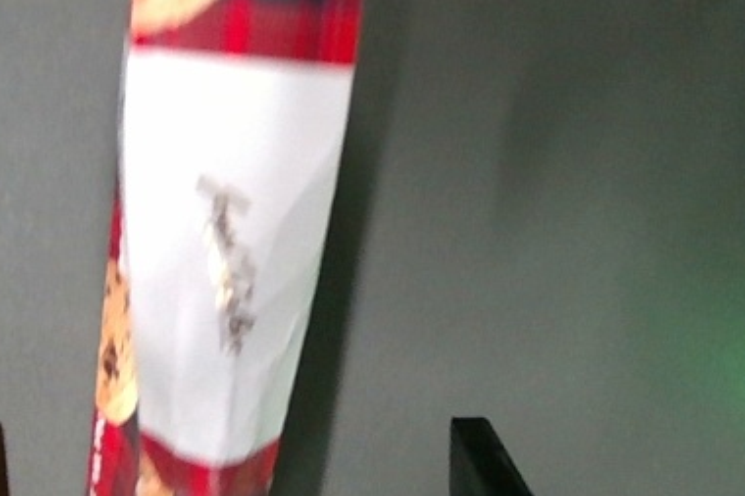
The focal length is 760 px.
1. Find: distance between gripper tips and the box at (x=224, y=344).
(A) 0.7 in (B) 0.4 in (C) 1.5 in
(C) 1.5 in
